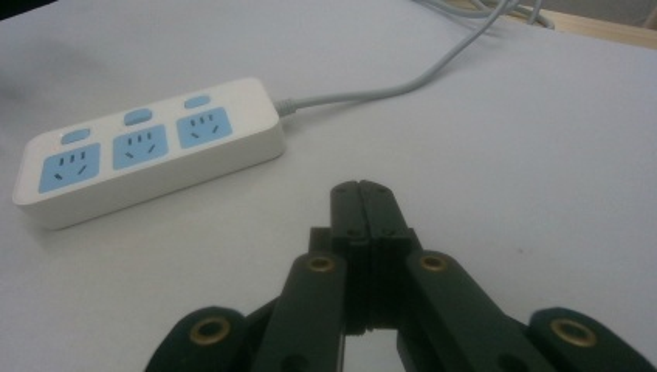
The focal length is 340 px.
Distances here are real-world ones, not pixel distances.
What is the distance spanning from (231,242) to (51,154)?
13.7 centimetres

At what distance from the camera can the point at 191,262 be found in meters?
0.196

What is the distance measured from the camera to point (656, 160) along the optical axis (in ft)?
0.747

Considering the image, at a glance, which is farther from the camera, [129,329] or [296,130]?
[296,130]

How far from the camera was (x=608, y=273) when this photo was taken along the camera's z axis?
0.586 ft

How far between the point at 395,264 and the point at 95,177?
201mm

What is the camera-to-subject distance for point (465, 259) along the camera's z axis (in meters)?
0.188

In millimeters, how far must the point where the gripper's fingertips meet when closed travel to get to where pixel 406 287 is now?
44

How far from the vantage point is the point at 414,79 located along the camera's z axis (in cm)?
29.2

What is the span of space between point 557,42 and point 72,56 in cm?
50.7

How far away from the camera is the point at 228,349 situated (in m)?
0.053

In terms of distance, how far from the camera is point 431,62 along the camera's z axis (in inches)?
12.53

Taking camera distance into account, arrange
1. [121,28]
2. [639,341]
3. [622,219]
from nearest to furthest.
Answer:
1. [639,341]
2. [622,219]
3. [121,28]

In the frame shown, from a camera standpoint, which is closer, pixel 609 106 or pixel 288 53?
pixel 609 106

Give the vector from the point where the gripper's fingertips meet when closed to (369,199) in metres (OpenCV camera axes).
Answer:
(0.004, -0.003, -0.011)

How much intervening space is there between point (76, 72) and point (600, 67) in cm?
50.5

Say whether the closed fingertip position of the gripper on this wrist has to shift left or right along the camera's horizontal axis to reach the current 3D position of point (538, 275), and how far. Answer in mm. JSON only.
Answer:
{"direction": "right", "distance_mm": 104}

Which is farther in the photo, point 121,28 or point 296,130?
point 121,28

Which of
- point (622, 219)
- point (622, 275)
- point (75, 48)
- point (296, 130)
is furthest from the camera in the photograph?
point (75, 48)

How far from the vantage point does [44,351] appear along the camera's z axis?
16.8 centimetres

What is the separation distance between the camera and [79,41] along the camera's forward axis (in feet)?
1.268

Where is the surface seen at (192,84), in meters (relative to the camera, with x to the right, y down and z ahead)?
(-0.127, -0.096, 0.317)

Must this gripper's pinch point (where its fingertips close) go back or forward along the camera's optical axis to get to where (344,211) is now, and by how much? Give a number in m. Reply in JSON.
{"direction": "back", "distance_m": 0.020}

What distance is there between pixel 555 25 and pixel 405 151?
11.71 inches

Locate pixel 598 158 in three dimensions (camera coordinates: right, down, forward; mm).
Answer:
(188, -19, 231)

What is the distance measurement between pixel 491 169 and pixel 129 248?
0.785ft

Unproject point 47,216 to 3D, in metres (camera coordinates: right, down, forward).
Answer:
(-0.170, 0.018, 0.203)
